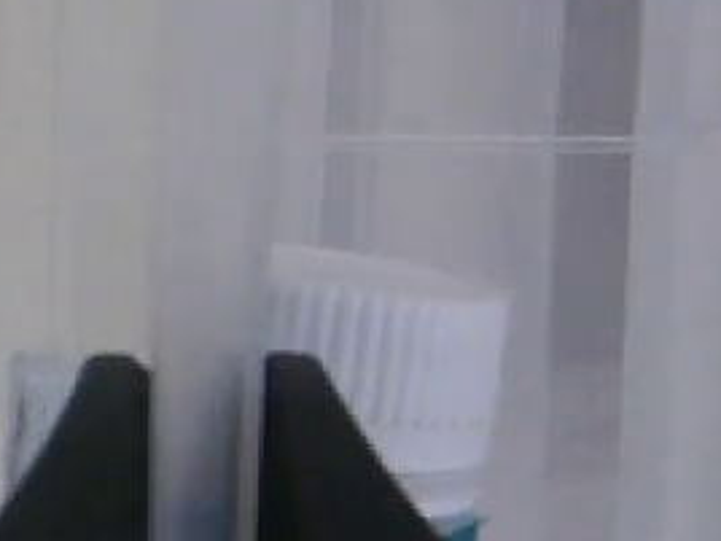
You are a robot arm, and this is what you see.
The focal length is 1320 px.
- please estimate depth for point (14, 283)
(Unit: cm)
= 32.0
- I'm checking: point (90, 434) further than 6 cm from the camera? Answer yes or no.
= yes
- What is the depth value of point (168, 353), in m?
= 0.113
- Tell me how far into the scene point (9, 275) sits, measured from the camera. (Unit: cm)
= 31.9
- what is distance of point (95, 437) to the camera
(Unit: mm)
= 100
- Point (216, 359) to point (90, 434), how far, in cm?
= 1.6
